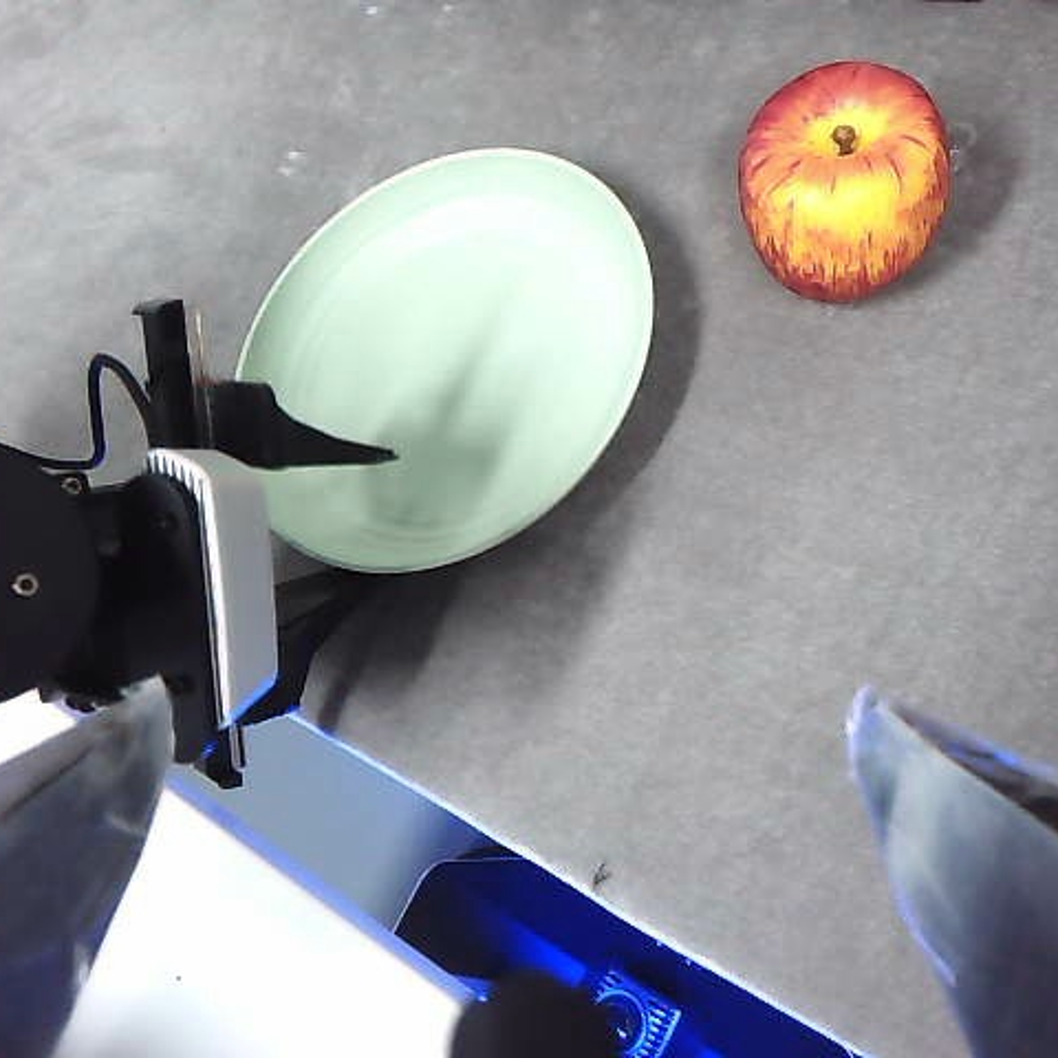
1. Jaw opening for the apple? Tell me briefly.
Measured across, the apple comes to 6.7 cm.
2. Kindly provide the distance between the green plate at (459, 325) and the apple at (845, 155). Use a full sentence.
The distance of the green plate at (459, 325) from the apple at (845, 155) is about 18.5 cm.
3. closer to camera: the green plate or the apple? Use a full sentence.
Between the apple and the green plate, the nearer to the camera turns out to be the apple.
